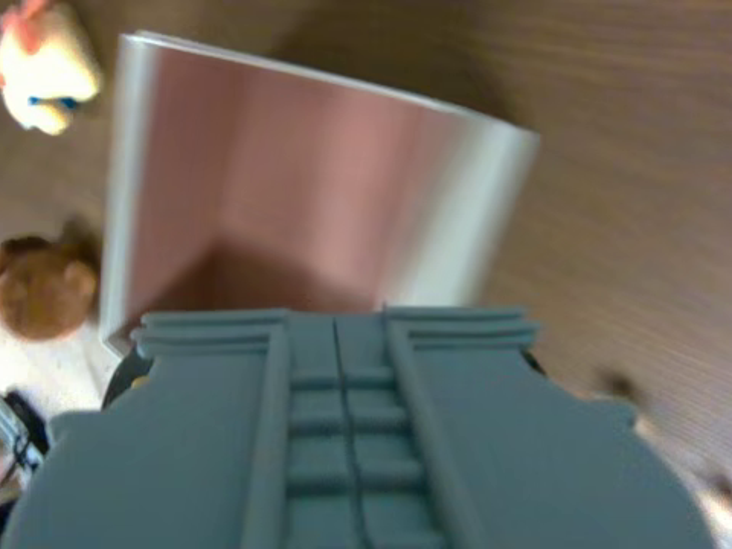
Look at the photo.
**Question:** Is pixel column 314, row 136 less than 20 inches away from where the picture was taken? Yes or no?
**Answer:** yes

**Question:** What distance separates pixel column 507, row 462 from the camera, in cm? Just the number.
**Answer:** 5.2

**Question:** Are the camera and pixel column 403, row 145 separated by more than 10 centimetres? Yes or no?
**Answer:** yes

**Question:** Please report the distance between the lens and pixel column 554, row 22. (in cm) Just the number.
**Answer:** 23.2

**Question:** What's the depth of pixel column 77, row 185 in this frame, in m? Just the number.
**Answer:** 0.466

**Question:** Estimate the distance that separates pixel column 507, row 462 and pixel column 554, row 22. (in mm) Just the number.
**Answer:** 235

